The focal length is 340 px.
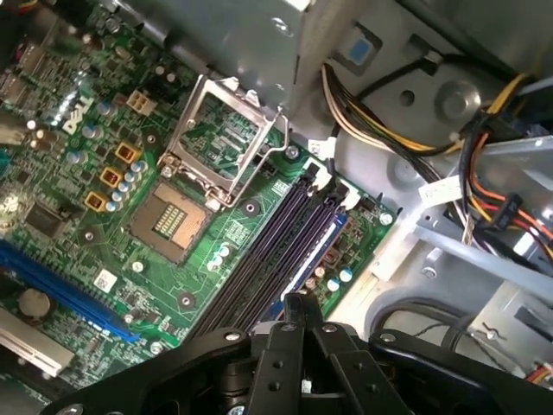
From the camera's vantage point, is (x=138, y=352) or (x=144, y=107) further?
(x=138, y=352)

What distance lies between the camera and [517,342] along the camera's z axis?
180 millimetres

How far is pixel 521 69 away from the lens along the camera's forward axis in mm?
190

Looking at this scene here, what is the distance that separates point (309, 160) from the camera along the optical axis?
0.211m

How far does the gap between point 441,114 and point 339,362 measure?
7.31 inches

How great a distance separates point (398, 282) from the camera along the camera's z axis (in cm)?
23.4

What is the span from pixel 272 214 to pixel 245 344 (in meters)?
0.110

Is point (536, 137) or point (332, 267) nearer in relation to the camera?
point (536, 137)

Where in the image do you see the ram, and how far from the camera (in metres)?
[321,250], 0.191 metres

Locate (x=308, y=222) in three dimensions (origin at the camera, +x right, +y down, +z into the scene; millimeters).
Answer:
(19, 7, 210)

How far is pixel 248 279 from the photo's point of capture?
0.707 feet

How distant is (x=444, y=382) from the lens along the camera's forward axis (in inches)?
3.56

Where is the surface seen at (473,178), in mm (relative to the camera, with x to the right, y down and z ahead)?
(105, -18, 180)

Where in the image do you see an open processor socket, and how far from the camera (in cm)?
(186, 217), 21.5 cm

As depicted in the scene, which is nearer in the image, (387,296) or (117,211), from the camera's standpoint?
(117,211)

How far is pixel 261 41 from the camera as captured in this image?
10.2 centimetres

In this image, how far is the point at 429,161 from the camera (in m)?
0.213

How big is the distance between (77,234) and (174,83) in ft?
0.376

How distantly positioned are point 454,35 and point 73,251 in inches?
10.83
